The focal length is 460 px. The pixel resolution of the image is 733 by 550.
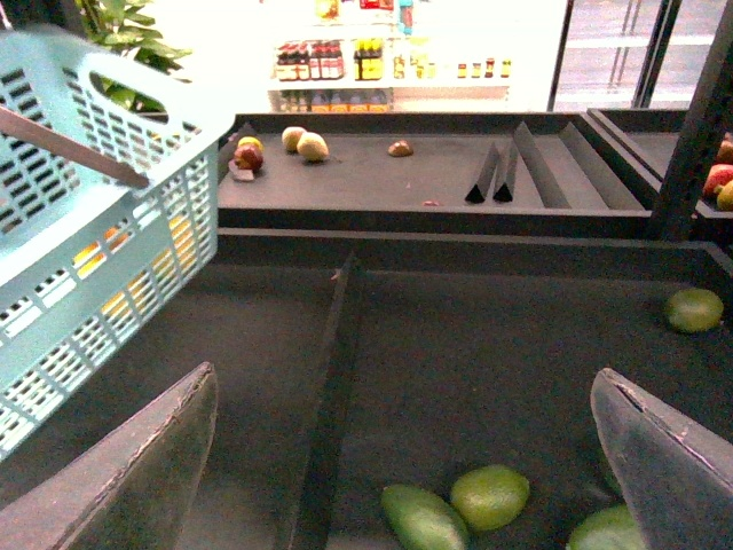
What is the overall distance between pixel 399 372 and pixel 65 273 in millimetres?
448

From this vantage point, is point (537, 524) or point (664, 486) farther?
point (537, 524)

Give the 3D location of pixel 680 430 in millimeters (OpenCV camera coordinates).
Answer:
(54, 26, 77)

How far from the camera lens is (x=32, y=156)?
476 mm

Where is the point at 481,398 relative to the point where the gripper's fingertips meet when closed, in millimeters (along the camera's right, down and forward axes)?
(145, 134, 507)

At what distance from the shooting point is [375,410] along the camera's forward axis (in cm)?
59.8

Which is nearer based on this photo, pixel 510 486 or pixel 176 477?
pixel 176 477

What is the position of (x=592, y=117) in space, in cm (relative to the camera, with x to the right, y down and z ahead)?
(61.6, -44.5, 123.4)

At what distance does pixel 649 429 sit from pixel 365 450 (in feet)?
1.641

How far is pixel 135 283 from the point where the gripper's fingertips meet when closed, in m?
0.360

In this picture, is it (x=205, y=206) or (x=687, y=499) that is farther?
(x=205, y=206)

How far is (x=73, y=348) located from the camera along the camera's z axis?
0.360 m

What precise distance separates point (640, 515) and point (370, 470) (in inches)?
18.62

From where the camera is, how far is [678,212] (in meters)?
0.747

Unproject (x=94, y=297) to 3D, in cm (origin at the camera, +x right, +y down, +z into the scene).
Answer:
(-21.2, 1.3, 35.2)

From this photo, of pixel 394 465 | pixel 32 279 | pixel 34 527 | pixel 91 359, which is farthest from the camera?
pixel 394 465

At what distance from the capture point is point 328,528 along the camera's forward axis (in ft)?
1.510

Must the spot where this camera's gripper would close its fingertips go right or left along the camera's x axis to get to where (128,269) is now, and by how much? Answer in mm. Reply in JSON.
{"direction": "left", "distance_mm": 204}

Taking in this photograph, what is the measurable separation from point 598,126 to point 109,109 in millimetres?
1145

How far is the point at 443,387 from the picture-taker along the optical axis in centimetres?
62.7

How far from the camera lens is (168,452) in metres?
0.078

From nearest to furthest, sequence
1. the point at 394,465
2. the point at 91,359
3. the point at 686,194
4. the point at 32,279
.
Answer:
the point at 32,279, the point at 91,359, the point at 394,465, the point at 686,194

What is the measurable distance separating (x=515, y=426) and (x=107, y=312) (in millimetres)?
467

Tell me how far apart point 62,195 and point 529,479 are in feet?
2.066

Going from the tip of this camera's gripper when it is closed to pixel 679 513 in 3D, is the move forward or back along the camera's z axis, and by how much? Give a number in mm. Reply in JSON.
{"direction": "back", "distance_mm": 25}

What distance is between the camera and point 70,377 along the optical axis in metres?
0.370

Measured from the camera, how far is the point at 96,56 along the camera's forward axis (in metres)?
0.426
